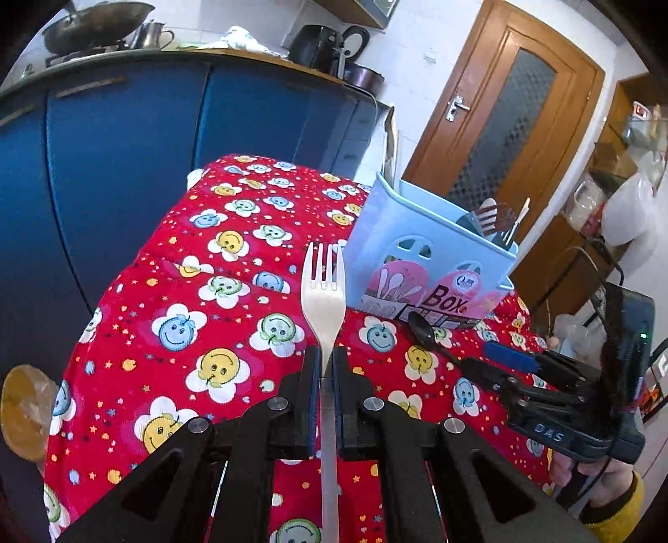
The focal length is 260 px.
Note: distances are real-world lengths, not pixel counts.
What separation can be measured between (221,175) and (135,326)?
0.861 ft

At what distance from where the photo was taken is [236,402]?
0.457 feet

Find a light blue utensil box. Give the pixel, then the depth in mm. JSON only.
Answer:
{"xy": [422, 255], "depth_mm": 193}

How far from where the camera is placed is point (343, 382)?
9.3 centimetres

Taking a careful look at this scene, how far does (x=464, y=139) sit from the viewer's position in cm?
115.2

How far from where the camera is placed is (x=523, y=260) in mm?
1204

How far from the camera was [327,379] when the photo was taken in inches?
4.55

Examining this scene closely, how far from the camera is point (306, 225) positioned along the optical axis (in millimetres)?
303

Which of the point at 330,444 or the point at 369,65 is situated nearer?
the point at 330,444

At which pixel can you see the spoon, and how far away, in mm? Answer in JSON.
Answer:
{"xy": [422, 330], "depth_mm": 219}

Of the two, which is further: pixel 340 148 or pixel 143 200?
pixel 340 148

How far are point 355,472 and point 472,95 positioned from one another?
1.66 m

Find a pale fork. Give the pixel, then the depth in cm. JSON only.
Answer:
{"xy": [324, 288], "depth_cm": 14.4}

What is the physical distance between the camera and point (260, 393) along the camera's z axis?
149 mm

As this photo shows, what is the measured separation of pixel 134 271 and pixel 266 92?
680 millimetres

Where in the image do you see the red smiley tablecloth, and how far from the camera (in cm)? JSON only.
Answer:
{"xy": [201, 293], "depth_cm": 18.6}

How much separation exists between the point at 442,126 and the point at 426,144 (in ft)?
0.52

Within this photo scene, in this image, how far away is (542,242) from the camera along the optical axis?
1.05 m

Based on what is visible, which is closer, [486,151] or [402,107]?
[486,151]

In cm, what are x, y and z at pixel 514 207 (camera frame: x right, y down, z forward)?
(111.6, -47.0, 119.8)

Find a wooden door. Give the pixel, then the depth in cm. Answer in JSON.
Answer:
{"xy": [501, 109], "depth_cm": 94.0}

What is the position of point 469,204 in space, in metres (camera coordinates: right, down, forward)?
(0.857, -0.497, 1.342)
